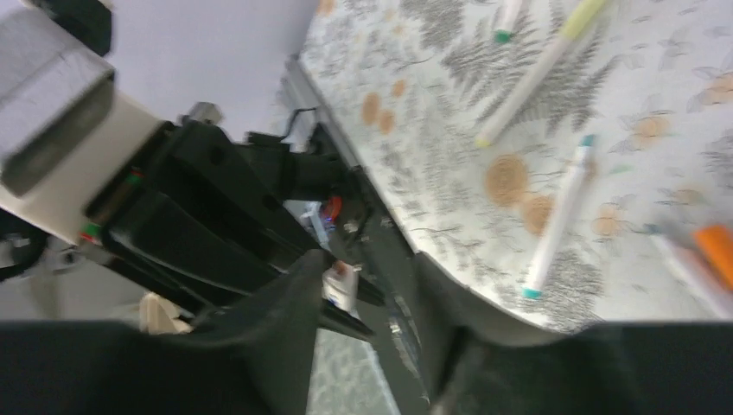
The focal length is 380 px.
- Which way would a fan aimed from the orange cap at <713, 239> at the yellowish-ended pen at <571, 32> push the air, left or right as seen by the camera?
- left
- If the image were mirrored left-to-right, which side would the orange cap at <713, 239> be on relative to the yellowish-ended pen at <571, 32>, right or left?
- left
